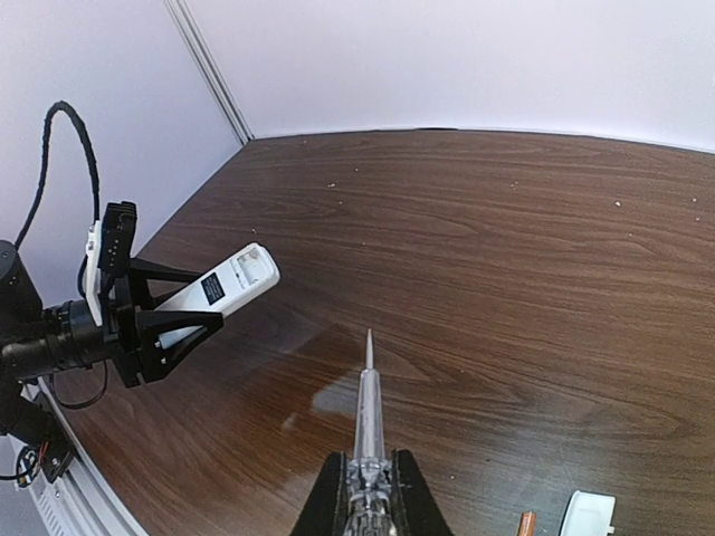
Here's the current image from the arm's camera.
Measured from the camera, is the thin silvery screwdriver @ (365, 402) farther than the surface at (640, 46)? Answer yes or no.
no
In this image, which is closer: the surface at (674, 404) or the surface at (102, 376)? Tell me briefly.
Closer: the surface at (674, 404)
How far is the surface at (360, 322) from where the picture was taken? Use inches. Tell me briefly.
Approximately 15.1 inches.
